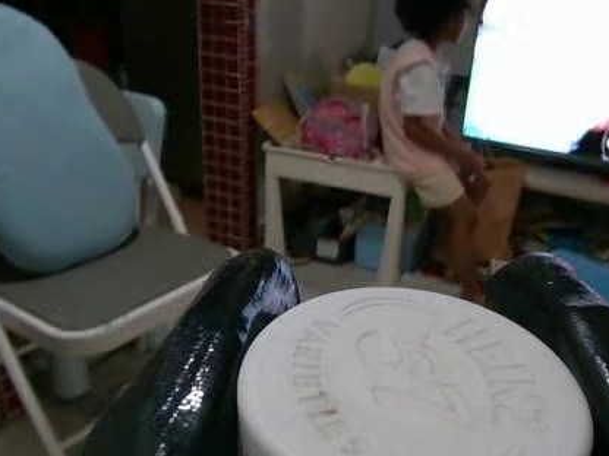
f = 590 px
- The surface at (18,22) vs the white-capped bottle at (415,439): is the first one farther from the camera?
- Yes.
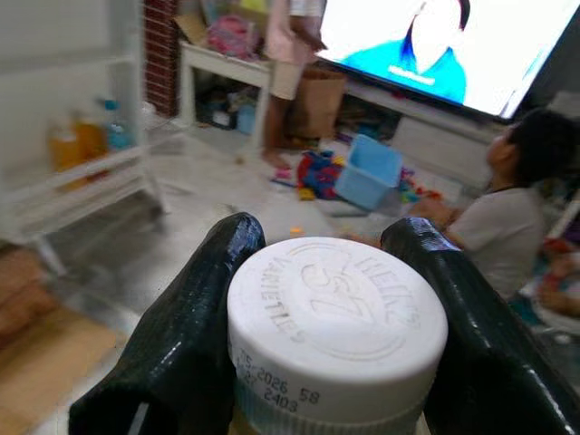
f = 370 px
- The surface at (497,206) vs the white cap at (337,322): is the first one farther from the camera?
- Yes.
